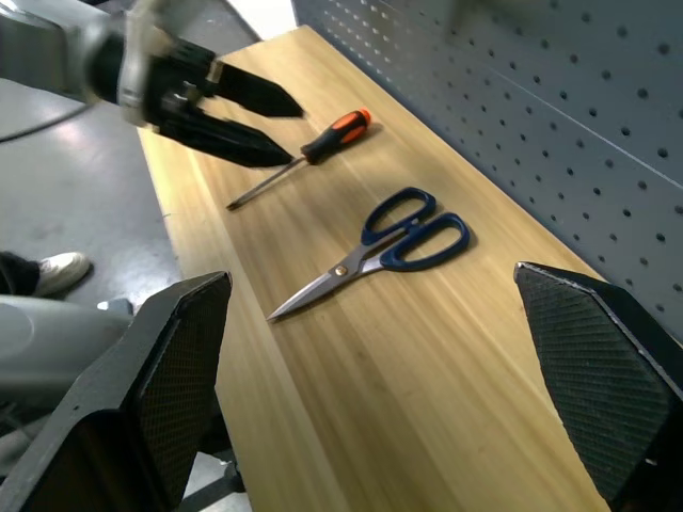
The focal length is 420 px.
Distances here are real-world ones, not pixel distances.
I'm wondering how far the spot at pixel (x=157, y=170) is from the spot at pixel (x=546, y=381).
0.480 metres
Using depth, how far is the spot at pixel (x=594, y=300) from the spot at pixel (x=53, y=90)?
0.342 metres
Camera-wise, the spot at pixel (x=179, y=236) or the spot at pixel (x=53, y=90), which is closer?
the spot at pixel (x=53, y=90)
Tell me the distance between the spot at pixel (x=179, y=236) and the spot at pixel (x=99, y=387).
0.369 metres
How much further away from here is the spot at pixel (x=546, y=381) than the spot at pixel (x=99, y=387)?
0.031 metres
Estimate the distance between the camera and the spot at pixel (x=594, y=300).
0.074 metres
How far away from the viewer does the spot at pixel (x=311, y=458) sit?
0.261 metres
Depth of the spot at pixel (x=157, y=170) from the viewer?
0.480 metres
